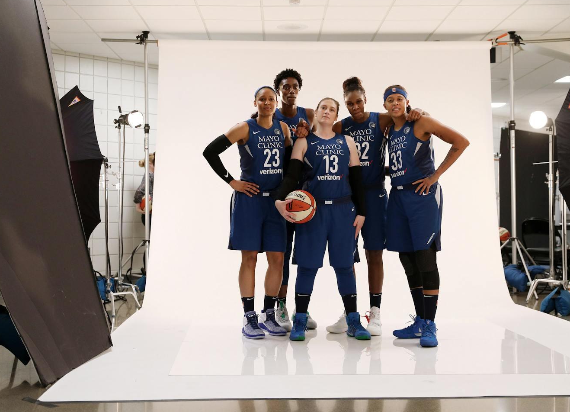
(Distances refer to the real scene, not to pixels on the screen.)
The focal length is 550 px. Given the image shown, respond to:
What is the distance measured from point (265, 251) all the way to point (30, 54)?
1.64 metres

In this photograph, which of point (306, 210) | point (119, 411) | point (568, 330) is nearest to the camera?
point (119, 411)

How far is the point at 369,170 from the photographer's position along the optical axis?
3.38 meters

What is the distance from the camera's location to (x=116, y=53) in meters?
6.14

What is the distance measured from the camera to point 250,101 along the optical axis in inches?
197

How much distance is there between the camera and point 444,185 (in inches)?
194

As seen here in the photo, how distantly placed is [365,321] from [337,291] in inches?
23.2

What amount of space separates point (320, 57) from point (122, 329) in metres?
2.97

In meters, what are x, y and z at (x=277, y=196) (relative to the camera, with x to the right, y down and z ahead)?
(-0.04, -0.05, 3.09)

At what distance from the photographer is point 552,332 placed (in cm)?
346

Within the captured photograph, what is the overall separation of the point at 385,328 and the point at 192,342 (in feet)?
4.11

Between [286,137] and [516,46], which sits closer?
[286,137]

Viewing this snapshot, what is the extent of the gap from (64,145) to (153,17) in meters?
2.65

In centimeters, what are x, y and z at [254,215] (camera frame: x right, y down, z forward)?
(-18, 5, 325)

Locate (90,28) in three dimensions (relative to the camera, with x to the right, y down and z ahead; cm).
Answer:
(-187, -171, 531)

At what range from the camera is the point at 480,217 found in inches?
191

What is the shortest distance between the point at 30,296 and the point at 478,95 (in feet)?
13.7

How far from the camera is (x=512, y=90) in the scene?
526 centimetres

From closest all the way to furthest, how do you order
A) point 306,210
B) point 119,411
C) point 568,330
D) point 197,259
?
point 119,411, point 306,210, point 568,330, point 197,259

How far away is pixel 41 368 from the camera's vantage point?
2352 mm

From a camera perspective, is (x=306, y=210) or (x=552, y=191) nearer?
(x=306, y=210)

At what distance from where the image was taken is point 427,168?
10.4ft

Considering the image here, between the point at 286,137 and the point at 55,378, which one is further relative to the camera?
the point at 286,137
